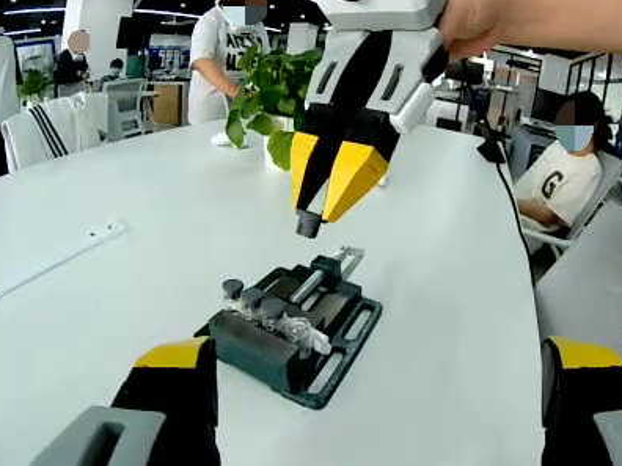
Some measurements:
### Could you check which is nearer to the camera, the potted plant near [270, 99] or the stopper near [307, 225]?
The stopper, by the look of it.

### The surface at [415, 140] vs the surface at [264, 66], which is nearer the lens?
I'd say the surface at [264, 66].

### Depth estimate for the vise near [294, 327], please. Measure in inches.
Around 10.0in.

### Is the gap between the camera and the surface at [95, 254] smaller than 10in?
No.

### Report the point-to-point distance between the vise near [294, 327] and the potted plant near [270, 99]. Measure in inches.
My estimate is 21.4in.

